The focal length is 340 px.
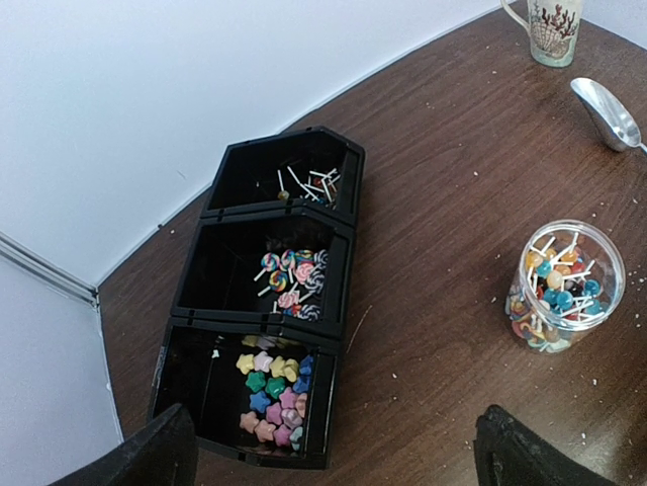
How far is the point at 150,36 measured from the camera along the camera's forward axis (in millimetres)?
349

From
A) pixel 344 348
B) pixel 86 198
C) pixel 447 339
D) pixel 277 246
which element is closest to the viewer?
pixel 447 339

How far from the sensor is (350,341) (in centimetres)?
33.7

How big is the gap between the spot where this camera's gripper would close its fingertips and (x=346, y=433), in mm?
233

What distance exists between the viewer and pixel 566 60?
401 mm

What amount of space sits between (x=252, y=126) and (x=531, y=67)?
477mm

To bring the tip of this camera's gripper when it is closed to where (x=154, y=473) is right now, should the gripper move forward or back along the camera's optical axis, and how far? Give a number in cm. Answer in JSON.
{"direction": "back", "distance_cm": 2.6}

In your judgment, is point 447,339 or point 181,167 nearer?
point 447,339

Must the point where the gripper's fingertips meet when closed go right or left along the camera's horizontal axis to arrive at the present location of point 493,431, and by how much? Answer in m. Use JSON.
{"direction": "right", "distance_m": 0.045}

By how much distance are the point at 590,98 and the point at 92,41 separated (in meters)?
0.636

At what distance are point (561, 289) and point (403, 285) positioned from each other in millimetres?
160

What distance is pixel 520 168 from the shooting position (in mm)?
362

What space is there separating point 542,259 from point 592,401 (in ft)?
0.477

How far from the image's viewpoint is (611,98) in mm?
301

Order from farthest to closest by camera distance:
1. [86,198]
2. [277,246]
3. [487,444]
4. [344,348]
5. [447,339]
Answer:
[86,198]
[277,246]
[344,348]
[447,339]
[487,444]

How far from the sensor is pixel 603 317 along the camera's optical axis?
18.5 centimetres

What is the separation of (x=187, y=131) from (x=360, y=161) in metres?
0.282

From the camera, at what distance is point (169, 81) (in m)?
0.407

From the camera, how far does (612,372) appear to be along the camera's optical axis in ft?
0.754

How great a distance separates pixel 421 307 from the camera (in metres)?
0.330

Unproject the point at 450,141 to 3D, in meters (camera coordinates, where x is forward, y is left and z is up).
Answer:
(0.416, -0.155, 0.148)

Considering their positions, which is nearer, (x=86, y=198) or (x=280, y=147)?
(x=280, y=147)

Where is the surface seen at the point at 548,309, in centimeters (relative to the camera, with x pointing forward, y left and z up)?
(20.8, -15.4, -4.0)

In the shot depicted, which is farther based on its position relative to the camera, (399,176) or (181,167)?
(181,167)

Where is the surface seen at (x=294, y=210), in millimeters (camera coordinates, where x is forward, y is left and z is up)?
(338, 38, 43)

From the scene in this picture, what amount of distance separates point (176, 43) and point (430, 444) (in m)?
0.562

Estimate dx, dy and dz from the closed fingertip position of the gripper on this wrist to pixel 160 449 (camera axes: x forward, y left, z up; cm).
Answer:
(-2.2, 4.6, 0.2)
